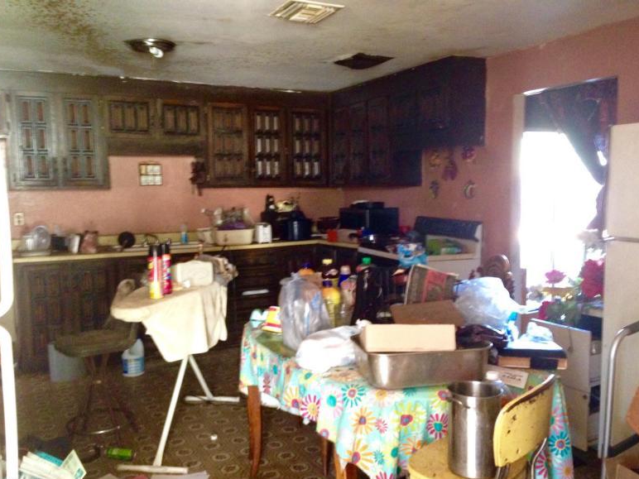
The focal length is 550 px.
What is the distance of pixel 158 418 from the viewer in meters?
3.43

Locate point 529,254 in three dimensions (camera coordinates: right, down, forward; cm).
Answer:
(157, 11, 410)

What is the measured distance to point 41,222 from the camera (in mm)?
4792

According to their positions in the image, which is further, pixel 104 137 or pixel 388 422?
pixel 104 137

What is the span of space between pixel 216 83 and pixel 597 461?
410cm

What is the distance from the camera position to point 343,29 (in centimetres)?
326

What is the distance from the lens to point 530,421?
1.52 m

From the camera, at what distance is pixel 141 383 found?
13.4 ft

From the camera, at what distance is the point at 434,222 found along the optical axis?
15.0ft

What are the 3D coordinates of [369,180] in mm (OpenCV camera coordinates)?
(465, -546, 5107)

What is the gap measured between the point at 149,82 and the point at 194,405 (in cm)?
284

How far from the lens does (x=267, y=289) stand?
5.14m

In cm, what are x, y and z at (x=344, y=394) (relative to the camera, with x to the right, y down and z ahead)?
(8, 50, 178)

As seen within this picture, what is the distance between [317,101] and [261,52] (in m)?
1.83

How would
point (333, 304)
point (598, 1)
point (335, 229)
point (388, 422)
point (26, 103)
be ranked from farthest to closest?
point (335, 229) → point (26, 103) → point (598, 1) → point (333, 304) → point (388, 422)

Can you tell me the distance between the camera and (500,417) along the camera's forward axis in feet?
4.73

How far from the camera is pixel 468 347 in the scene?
1.82m

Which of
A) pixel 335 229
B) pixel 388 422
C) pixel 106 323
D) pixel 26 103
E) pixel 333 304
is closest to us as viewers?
pixel 388 422

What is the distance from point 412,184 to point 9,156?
338cm

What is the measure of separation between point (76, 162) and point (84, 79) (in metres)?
0.70

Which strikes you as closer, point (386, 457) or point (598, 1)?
point (386, 457)

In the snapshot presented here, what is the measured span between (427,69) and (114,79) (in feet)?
8.61

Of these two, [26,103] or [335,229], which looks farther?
[335,229]
